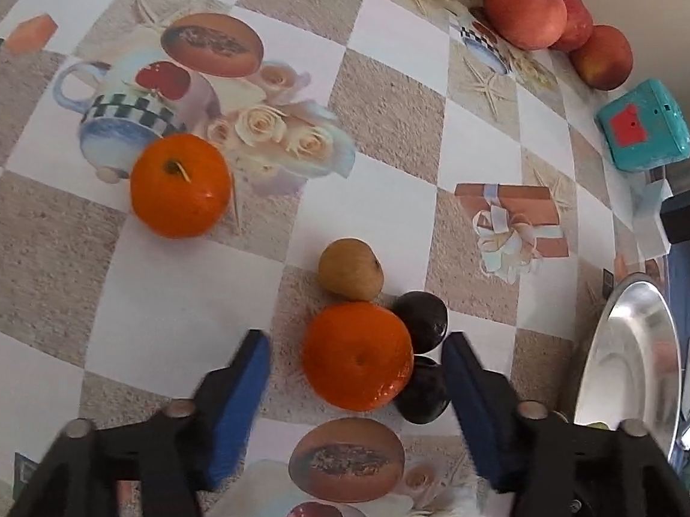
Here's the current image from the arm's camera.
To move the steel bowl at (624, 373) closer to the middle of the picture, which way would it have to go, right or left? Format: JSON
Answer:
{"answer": "left"}
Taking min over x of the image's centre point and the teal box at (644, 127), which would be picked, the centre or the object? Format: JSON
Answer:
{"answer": "the centre"}
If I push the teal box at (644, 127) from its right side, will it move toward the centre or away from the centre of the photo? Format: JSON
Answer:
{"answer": "toward the centre"}
